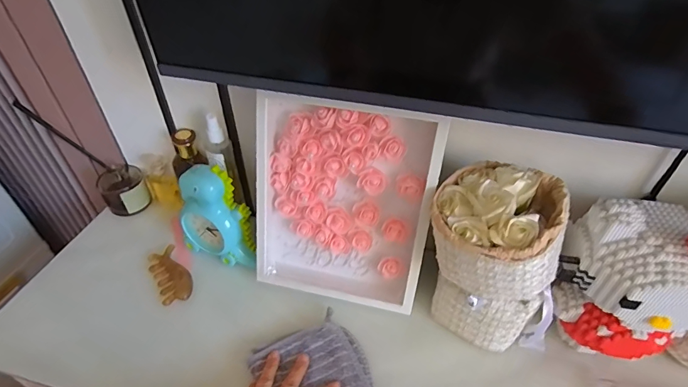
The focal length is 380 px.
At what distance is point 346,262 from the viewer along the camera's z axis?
540 millimetres

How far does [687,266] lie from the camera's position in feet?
1.192

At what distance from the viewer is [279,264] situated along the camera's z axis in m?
0.550

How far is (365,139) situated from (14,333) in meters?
0.512

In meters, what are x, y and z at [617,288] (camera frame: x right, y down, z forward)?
(0.278, 0.096, 0.391)

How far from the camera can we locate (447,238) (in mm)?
391

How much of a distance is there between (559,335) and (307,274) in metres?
0.343

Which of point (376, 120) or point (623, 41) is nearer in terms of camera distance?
point (376, 120)

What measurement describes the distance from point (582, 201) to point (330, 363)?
0.357 metres

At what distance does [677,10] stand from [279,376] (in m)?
2.414

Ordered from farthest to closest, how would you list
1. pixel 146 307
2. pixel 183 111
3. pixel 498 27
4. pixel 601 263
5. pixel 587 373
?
pixel 498 27 → pixel 183 111 → pixel 146 307 → pixel 587 373 → pixel 601 263

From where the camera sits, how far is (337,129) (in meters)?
0.455

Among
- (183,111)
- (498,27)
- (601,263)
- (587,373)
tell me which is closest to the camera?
(601,263)

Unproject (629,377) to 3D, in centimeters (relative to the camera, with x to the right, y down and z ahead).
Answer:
(33.6, 21.6, 45.2)

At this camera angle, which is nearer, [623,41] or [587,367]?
[587,367]

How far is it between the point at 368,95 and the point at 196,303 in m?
0.370

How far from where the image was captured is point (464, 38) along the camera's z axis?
77.5 centimetres

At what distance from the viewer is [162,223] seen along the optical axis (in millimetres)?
626

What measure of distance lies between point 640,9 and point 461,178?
2.194m

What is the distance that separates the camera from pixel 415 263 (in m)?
0.481

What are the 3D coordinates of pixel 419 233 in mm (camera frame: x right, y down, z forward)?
(91, 48, 464)

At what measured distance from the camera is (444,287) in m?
0.478

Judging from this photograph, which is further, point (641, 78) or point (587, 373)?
point (641, 78)
